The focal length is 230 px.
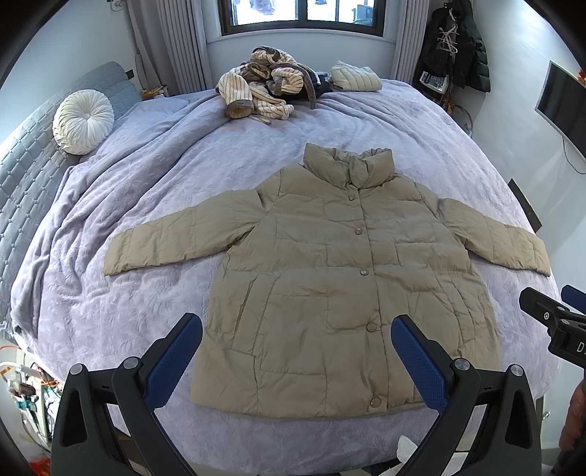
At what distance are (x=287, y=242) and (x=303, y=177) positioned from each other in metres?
0.161

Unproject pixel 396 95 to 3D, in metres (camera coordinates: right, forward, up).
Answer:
(0.533, 0.899, 0.802)

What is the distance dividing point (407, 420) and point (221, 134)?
3.008ft

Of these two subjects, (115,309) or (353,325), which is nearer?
(353,325)

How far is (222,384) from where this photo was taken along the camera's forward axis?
0.858 feet

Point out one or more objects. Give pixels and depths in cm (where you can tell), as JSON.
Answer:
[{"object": "folded cream jacket", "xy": [355, 77], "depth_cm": 85.1}, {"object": "grey headboard", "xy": [26, 176]}, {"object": "lilac bed", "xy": [154, 176], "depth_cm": 57.1}, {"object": "round white cushion", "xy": [82, 121]}, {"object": "beige puffer jacket", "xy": [344, 278], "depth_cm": 35.6}]

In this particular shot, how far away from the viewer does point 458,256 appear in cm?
35.3

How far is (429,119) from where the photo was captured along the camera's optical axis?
756 millimetres

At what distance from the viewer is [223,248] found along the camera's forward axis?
415mm

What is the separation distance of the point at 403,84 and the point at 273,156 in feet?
3.876

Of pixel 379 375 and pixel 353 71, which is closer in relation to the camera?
pixel 379 375

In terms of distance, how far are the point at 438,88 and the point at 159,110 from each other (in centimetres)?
212.8

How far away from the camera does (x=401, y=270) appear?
1.171ft

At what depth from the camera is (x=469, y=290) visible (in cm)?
32.0

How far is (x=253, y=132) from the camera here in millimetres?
690

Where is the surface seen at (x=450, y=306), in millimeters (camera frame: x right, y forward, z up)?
(260, 303, -98)

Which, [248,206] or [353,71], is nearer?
[248,206]

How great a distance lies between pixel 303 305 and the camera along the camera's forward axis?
13.04 inches
